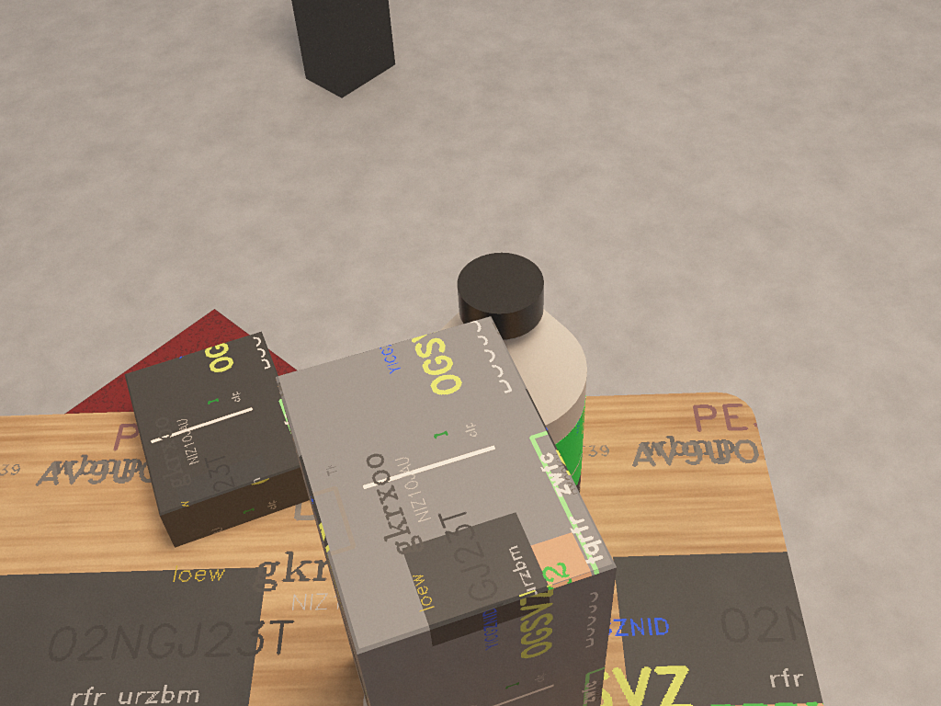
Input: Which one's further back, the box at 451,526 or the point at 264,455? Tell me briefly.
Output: The point at 264,455 is farther.
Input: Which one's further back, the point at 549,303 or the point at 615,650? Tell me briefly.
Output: The point at 549,303 is farther.
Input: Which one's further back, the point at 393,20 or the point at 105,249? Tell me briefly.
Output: The point at 393,20 is farther.
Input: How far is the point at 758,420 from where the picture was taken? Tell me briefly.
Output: 141cm from the camera.
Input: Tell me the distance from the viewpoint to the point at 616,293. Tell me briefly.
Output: 157cm, roughly.
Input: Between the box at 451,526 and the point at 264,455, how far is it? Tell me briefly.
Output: It comes to 22cm.
